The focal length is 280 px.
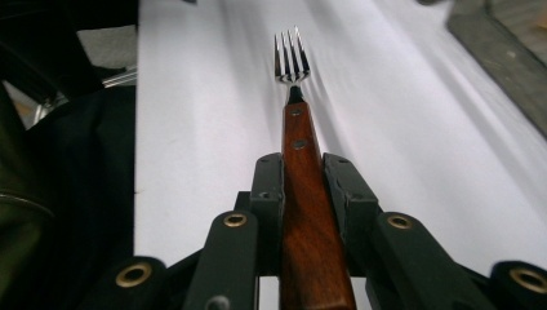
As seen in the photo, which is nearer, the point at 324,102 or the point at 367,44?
the point at 324,102

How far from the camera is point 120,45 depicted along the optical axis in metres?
1.04

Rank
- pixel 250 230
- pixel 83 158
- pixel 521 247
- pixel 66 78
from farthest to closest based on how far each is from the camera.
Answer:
1. pixel 66 78
2. pixel 83 158
3. pixel 521 247
4. pixel 250 230

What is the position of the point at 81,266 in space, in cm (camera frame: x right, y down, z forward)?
(-17.0, 9.9, 24.7)

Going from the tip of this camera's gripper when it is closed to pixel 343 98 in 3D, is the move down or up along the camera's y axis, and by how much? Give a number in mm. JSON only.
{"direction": "up", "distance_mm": 48}

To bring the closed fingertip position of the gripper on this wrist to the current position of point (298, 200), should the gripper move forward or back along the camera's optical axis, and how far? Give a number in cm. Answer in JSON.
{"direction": "back", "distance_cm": 2.6}

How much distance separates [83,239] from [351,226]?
0.27m

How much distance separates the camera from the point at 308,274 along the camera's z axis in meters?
0.07

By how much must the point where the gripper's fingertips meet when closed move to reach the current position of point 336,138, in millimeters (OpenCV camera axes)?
(34, -18, 80)

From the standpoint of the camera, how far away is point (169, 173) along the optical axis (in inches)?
7.99

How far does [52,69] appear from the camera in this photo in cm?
33.0

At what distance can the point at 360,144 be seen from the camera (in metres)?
0.19

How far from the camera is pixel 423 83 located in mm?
201

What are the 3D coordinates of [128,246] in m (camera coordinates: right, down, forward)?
(-0.136, 0.086, 0.262)

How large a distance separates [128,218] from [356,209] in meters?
0.26

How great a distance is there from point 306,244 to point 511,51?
0.623 ft

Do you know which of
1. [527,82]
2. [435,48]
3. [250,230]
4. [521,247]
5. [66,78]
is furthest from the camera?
[66,78]

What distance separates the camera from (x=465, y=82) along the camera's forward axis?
0.641 feet

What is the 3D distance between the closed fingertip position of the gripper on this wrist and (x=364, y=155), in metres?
0.09

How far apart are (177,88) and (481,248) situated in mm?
241

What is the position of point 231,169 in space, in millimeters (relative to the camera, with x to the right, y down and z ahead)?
(-29, 10, 195)

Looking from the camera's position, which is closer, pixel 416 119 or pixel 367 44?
pixel 416 119

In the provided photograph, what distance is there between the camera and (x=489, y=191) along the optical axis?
0.16 metres

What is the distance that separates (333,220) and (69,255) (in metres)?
0.27

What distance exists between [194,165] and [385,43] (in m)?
0.18

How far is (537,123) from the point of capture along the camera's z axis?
0.550 feet

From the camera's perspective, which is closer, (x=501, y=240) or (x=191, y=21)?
(x=501, y=240)
